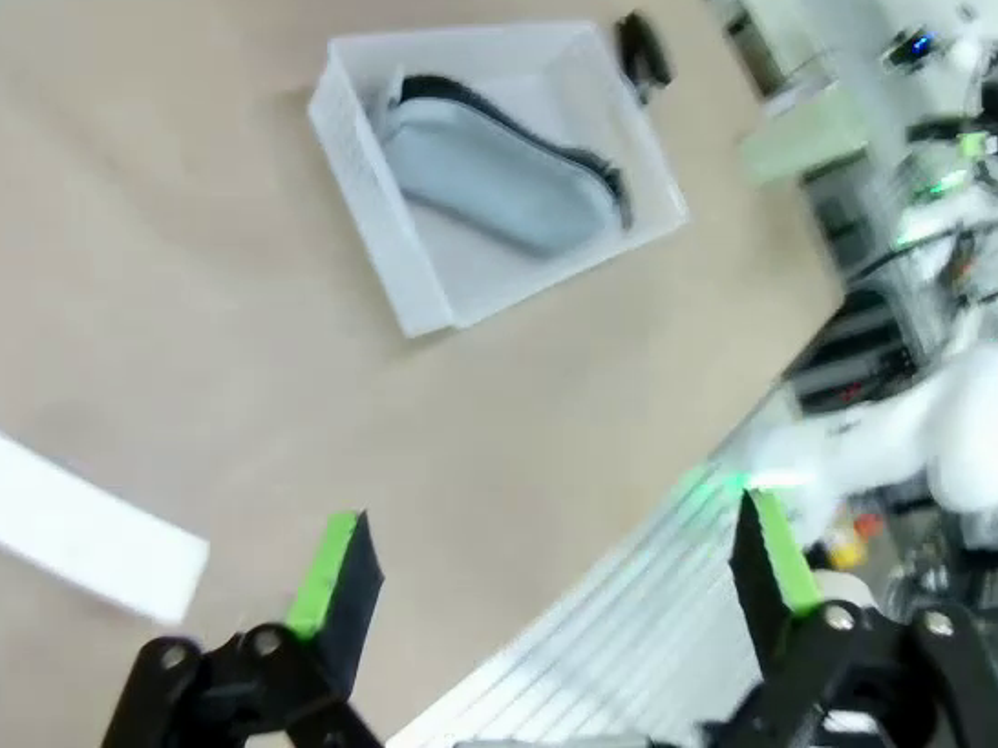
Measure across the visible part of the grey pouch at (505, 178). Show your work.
Actual size: about 19.7 cm
Endpoints: (384, 114), (606, 231)
Apparent size = sqrt((606 - 384)^2 + (231 - 114)^2) = 251 px
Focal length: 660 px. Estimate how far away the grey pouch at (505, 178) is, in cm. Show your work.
Distance from the camera = focal length * actual size / apparent size = 660 * 19.7 / 251 = 51.8 cm
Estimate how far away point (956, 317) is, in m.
1.70
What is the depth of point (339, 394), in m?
0.43
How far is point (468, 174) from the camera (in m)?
0.49
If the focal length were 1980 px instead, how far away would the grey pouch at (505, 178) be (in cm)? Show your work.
Distance from the camera = focal length * actual size / apparent size = 1980 * 19.7 / 251 = 155.4 cm
